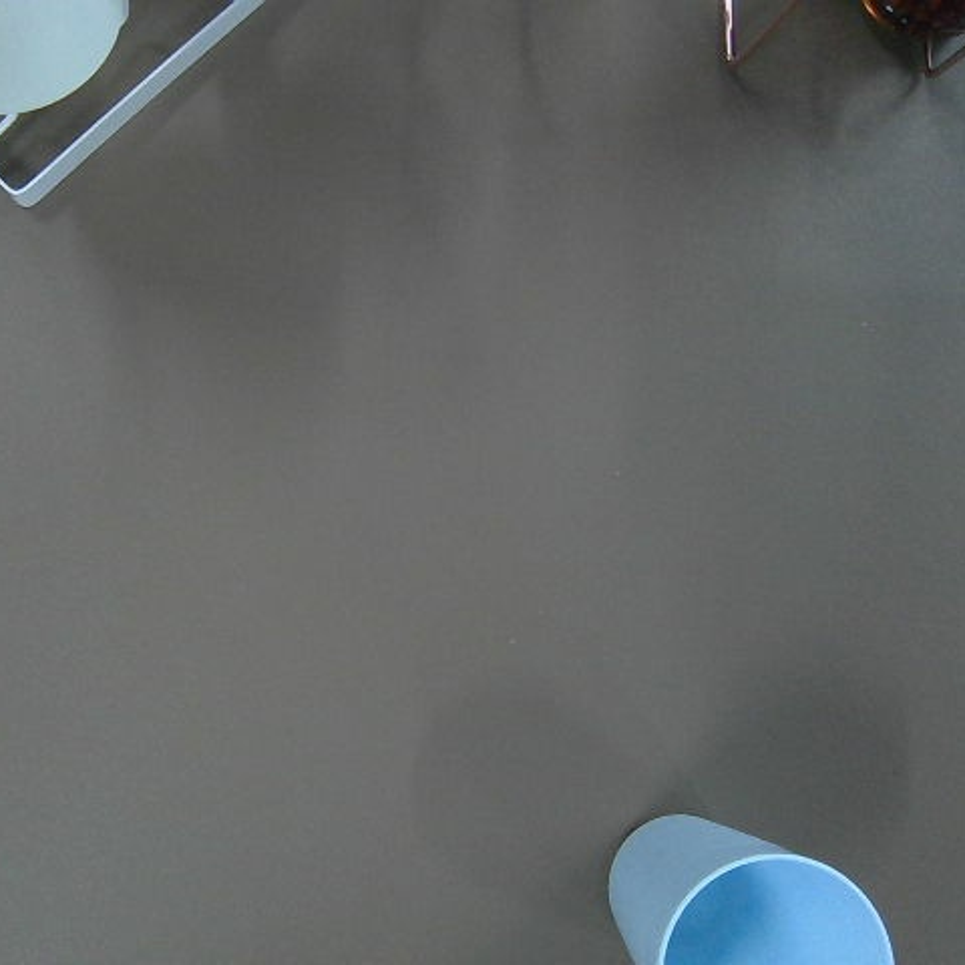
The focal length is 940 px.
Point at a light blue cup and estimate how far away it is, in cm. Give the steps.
Pixel: (704, 919)
Opposite edges: (610, 889), (859, 889)
Apparent span = 859 - 610 = 249 px
Physical span ~ 9.0 cm
Depth = focal length * physical span / apparent span = 940 * 9.0 / 249 = 34.0 cm
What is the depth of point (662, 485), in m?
0.385
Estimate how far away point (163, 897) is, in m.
0.361
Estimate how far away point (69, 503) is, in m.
0.370
